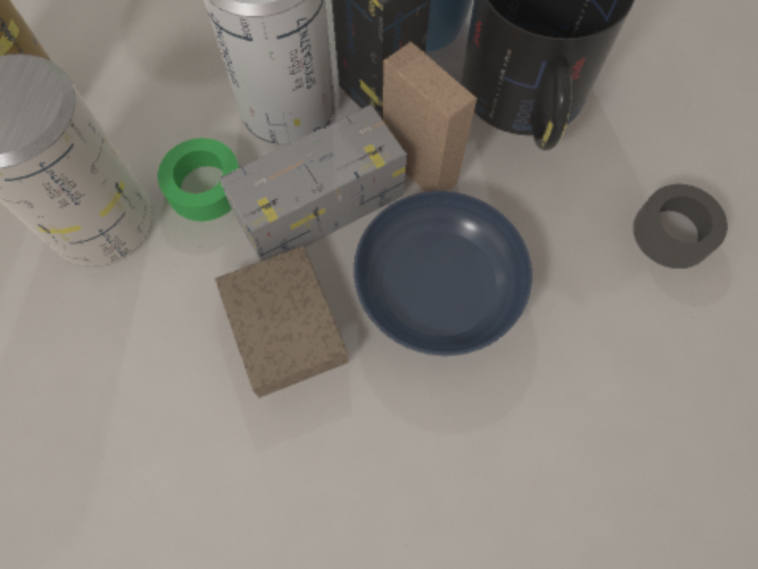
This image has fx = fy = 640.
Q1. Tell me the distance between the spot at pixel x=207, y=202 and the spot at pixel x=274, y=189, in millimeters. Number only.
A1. 58

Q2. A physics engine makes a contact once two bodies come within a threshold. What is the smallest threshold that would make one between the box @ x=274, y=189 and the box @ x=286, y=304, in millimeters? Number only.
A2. 5

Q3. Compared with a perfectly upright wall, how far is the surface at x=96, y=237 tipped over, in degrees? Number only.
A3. 0

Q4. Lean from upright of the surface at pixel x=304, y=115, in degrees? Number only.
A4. 0

